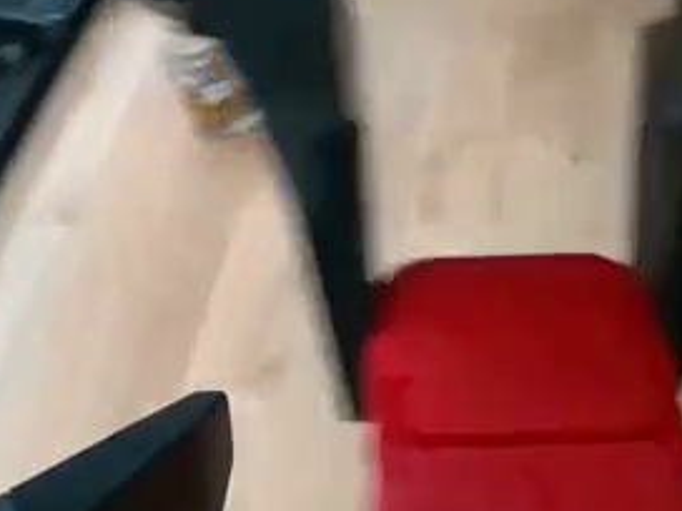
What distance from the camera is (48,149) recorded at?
1.683ft

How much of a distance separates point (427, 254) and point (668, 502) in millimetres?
292

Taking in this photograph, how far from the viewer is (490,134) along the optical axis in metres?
0.432

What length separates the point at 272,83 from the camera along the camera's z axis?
4.59 inches

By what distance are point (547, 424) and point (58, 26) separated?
0.536 metres

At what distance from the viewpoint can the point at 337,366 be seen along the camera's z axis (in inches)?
5.30

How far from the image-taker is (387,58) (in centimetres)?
49.2

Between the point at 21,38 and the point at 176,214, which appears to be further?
the point at 21,38

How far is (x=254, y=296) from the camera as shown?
15.71 inches

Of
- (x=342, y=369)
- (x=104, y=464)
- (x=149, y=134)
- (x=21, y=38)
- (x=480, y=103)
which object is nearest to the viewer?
(x=104, y=464)

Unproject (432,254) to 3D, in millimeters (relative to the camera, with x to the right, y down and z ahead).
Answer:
(45, 0, 389)

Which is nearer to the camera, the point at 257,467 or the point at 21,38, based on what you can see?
the point at 257,467

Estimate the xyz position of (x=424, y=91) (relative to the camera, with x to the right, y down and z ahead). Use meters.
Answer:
(0.049, -0.093, 0.466)

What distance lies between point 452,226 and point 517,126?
7.4cm

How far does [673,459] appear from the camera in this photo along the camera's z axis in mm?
105

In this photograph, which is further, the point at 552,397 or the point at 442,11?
the point at 442,11

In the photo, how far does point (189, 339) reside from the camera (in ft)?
1.285

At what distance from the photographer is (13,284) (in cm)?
44.4

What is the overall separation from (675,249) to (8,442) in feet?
1.109

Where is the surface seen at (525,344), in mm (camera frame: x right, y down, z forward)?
(28, 14, 121)

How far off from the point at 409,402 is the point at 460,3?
1.435 feet

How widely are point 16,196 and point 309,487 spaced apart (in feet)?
0.895

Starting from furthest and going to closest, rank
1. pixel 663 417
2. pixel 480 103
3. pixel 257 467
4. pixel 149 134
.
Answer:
pixel 149 134
pixel 480 103
pixel 257 467
pixel 663 417
